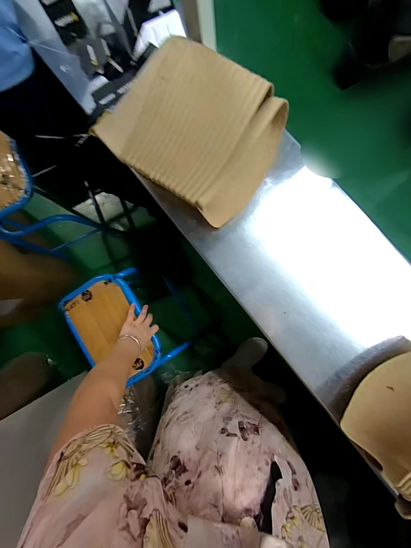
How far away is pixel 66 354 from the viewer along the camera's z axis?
1.251 metres

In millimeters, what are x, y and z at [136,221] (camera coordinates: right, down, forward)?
(-348, -267, 1174)

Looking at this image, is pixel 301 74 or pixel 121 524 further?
pixel 301 74

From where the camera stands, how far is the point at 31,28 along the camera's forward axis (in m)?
0.451

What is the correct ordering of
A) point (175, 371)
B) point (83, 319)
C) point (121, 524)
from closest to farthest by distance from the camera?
1. point (121, 524)
2. point (83, 319)
3. point (175, 371)

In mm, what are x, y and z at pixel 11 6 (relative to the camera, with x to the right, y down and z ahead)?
(-351, -484, 423)

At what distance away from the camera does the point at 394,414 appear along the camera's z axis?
320 mm

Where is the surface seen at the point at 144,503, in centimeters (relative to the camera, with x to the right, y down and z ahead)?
(-4.5, 16.7, 16.9)

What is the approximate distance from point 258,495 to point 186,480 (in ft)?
0.482

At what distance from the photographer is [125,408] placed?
937 mm

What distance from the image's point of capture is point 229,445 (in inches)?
20.59

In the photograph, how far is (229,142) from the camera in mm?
287

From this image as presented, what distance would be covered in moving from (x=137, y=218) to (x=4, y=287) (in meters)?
0.681

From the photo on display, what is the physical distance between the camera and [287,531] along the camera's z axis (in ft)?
1.538

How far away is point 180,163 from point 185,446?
0.621 metres

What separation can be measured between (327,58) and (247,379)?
33.44 inches

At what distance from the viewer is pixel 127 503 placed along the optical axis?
16.7cm

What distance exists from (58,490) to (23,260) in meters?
1.154

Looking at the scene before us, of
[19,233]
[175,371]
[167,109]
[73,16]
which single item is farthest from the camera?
[175,371]

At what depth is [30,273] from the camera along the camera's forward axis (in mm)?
1123

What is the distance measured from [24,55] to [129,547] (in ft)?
2.373

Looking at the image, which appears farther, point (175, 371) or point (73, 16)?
point (175, 371)

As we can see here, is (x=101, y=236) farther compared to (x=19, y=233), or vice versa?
(x=101, y=236)
